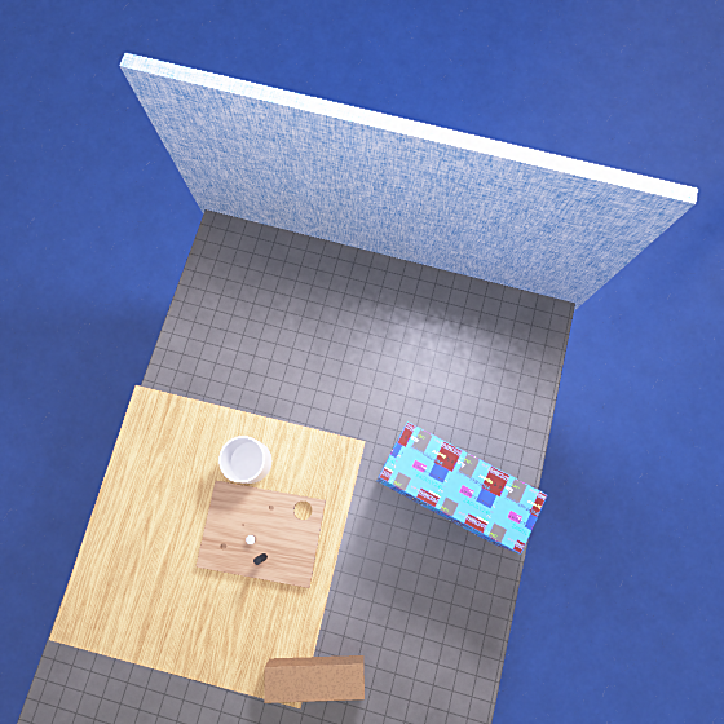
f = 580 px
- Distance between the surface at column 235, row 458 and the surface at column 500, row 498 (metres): 0.440
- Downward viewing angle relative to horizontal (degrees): 77
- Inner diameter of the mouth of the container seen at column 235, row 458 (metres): 0.066
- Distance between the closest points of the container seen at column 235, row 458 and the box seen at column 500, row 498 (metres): 0.178
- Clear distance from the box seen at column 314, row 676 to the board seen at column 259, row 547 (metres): 0.103
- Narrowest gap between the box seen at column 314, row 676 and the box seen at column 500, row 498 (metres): 0.246
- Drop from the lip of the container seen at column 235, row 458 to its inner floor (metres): 0.069
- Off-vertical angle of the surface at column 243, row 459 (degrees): 90
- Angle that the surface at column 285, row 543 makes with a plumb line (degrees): 90
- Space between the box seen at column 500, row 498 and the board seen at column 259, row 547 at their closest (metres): 0.089
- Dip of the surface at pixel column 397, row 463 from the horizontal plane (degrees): 1
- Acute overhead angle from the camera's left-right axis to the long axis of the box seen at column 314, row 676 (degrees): 2
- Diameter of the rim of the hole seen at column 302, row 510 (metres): 0.031
